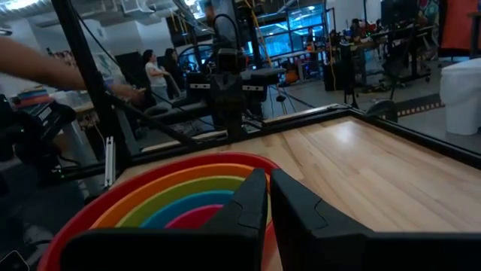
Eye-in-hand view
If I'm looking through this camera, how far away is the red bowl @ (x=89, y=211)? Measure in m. ~0.320 m
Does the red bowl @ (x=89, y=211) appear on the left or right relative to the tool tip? Left
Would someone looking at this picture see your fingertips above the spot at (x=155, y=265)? Yes
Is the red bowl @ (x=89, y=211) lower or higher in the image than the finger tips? Lower
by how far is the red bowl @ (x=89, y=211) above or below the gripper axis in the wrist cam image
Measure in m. 0.149 m down
